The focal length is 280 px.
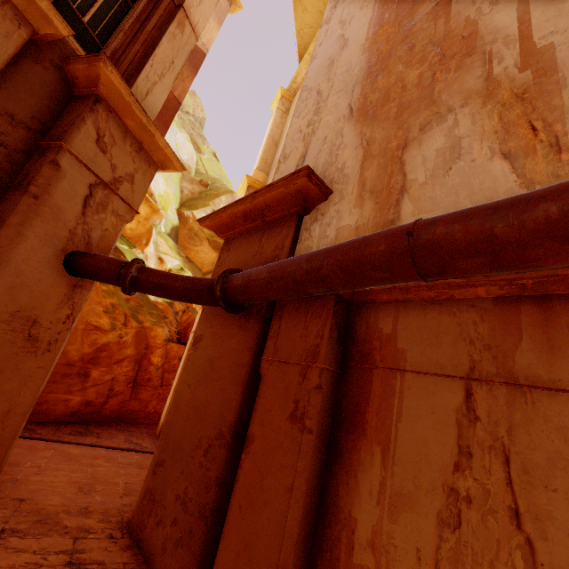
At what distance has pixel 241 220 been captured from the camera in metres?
6.02

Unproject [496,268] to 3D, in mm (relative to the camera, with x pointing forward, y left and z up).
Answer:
(1884, -1404, 109)

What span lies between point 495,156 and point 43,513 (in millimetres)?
8159

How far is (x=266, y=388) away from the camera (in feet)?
11.8

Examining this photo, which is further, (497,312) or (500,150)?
(500,150)

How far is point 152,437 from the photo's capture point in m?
10.5

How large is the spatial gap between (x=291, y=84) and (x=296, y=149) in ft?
46.1

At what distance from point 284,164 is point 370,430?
5700 mm

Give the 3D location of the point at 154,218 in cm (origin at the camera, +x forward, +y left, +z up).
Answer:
(1548, 709, 360)

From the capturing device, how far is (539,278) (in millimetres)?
2266

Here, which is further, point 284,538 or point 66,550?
point 66,550

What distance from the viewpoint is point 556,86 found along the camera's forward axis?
2.97 meters

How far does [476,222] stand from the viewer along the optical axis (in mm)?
1881

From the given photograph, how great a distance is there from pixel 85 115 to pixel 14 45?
3.83 feet

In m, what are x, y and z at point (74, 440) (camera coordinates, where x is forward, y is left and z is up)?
(8.21, 6.07, -4.50)

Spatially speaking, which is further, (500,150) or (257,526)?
(500,150)

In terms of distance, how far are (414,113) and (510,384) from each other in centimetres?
395

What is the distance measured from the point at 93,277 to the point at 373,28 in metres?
7.89

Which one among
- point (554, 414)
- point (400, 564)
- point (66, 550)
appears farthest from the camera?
point (66, 550)

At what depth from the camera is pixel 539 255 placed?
1.69 meters

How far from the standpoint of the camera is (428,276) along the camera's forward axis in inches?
88.2

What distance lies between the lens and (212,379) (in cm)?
480

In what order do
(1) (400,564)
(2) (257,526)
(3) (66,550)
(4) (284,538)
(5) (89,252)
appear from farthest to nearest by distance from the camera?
(5) (89,252) → (3) (66,550) → (2) (257,526) → (4) (284,538) → (1) (400,564)
